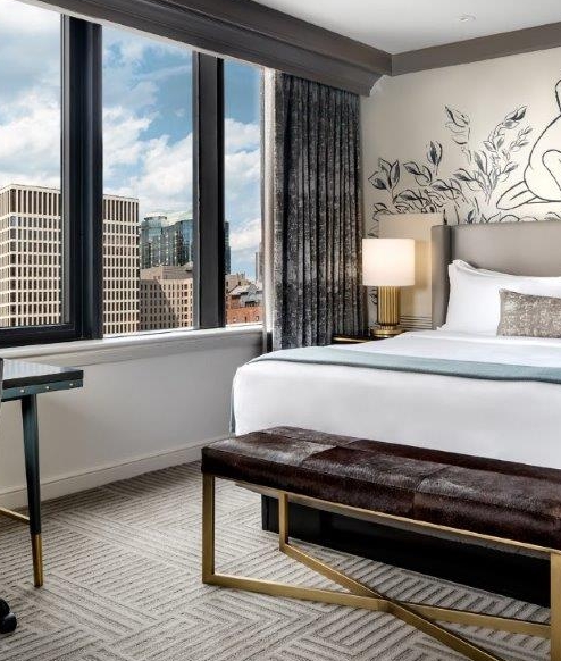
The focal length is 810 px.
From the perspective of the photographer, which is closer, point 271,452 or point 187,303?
point 271,452

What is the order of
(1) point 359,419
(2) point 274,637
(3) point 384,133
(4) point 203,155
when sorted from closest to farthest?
1. (2) point 274,637
2. (1) point 359,419
3. (4) point 203,155
4. (3) point 384,133

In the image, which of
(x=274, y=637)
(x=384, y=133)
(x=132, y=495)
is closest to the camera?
(x=274, y=637)

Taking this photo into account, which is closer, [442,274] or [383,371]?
[383,371]

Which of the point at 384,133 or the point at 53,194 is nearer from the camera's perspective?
the point at 53,194

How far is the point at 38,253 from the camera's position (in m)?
3.88

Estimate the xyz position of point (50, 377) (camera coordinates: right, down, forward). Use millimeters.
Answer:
(-758, 155, 2663)

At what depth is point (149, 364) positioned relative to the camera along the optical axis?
424 centimetres

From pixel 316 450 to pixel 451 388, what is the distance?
1.71ft

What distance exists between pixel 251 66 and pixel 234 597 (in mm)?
3106

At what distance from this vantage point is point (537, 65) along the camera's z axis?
15.7 feet

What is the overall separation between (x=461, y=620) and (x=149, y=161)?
296 centimetres

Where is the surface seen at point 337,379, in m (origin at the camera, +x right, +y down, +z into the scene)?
(0.21, 0.18, 3.02)

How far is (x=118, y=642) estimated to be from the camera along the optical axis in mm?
2334

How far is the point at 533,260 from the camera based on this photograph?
475 cm

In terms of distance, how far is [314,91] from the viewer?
498 centimetres

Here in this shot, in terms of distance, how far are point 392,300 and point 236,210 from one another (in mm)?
1162

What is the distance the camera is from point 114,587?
8.95ft

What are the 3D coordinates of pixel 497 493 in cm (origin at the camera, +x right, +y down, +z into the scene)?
(57, 43, 212)

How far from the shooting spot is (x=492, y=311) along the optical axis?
451 centimetres

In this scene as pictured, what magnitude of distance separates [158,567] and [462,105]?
11.5 ft

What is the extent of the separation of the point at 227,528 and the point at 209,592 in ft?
2.12

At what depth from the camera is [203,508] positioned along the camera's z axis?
271 cm
